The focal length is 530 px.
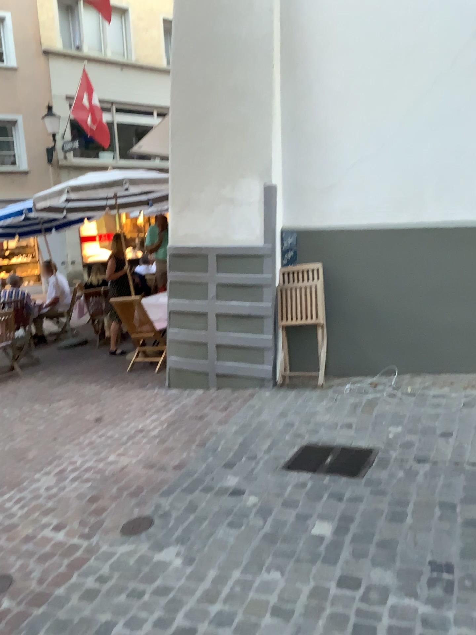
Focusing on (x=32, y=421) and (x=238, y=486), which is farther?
(x=32, y=421)

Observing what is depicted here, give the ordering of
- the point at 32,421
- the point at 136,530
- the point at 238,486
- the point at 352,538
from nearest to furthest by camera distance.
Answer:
the point at 352,538
the point at 136,530
the point at 238,486
the point at 32,421

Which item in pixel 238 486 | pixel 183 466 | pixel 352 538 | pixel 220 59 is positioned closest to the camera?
pixel 352 538

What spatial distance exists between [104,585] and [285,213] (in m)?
3.24

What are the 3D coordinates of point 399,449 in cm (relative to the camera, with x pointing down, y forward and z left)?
(84, 321, -98)

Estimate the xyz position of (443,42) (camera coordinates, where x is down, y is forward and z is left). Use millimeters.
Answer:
(-1931, 3809, -1489)

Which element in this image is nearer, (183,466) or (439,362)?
(183,466)

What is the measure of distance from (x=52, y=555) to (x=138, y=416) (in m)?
1.95

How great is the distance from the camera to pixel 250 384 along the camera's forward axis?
476 cm

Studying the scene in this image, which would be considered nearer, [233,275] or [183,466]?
[183,466]

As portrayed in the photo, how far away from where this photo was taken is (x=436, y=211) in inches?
159

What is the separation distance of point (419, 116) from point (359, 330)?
172 cm

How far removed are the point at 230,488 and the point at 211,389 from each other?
192cm

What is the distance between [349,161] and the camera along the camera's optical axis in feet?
14.0

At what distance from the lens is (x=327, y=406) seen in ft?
13.4

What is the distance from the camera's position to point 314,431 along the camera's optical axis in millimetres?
3678

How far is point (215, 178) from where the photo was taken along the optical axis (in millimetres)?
4680

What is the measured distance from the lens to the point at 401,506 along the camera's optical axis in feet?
8.44

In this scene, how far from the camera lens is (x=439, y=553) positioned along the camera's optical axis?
7.18 ft

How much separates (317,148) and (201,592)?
11.3ft

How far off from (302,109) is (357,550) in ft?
11.2

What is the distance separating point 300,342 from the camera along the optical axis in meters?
4.61

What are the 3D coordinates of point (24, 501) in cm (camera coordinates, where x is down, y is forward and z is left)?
(119, 332, 133)
